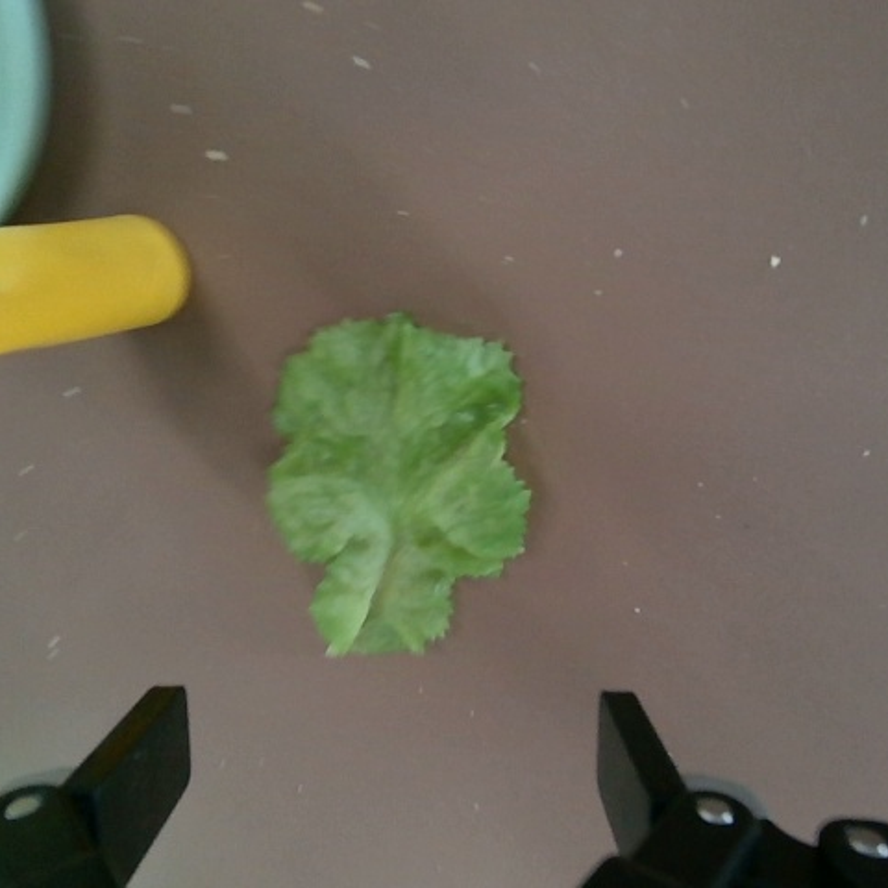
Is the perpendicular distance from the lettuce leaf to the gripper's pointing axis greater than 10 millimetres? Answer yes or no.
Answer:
yes
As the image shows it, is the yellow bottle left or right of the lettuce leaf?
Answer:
left
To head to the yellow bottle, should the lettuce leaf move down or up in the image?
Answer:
up
